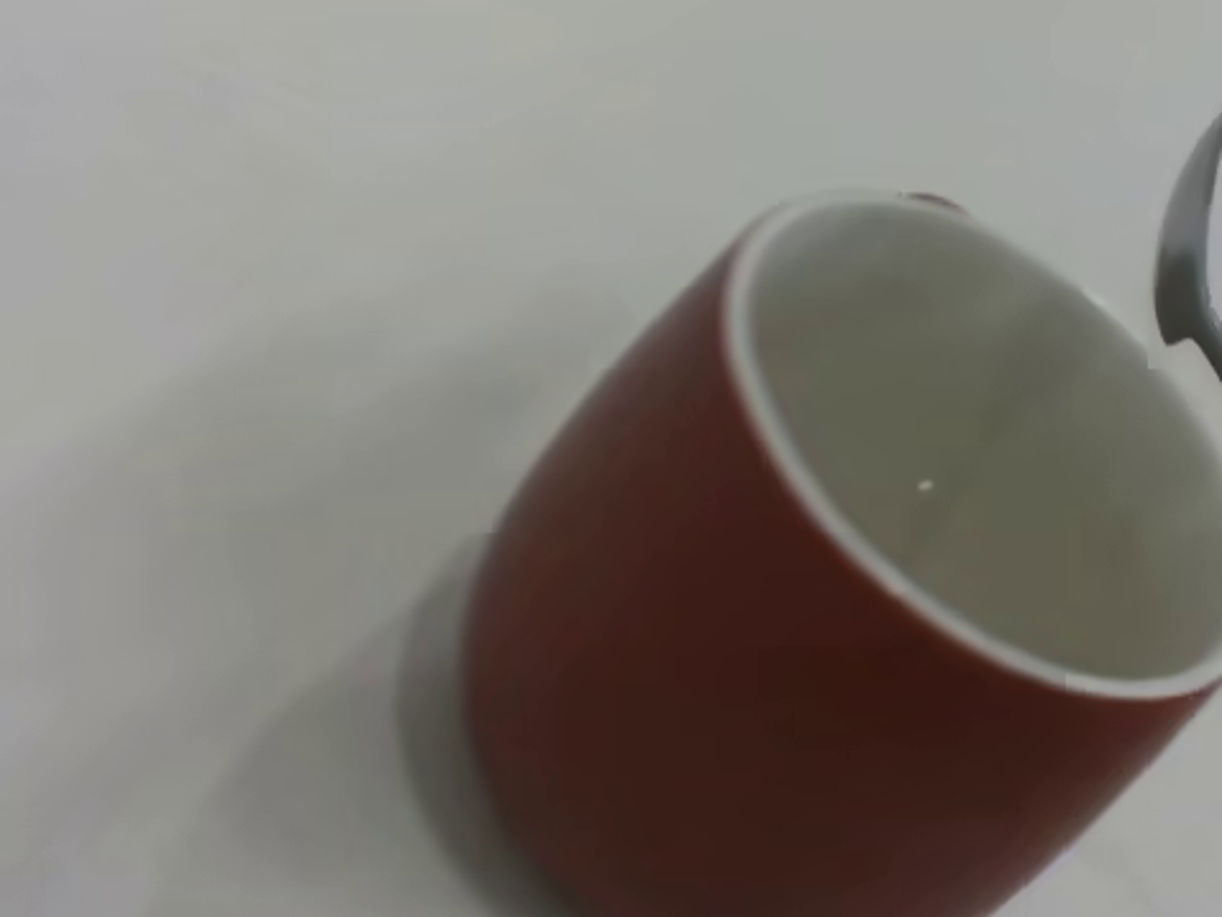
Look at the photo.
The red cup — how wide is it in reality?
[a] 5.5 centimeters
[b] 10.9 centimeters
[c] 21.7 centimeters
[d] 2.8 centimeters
[b]
